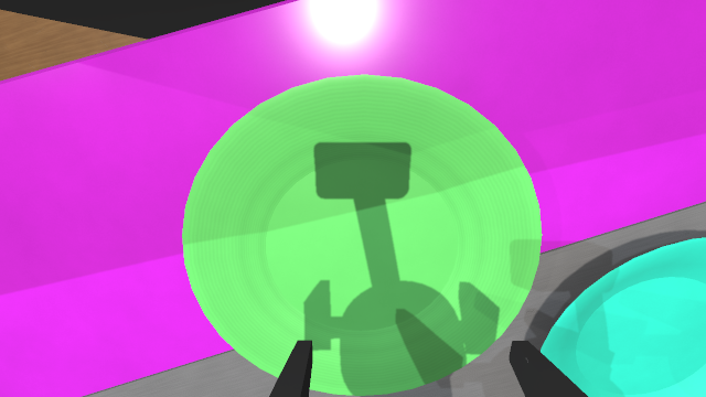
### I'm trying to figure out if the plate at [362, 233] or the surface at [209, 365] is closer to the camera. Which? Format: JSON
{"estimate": "plate at [362, 233]"}

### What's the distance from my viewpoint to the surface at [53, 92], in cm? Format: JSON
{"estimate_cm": 18.3}

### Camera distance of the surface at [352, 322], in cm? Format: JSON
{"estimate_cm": 22.7}

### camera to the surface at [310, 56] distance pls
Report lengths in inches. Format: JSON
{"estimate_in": 7.0}

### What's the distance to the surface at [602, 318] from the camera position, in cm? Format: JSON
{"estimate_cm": 22.7}

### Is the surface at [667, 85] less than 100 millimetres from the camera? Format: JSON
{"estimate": false}

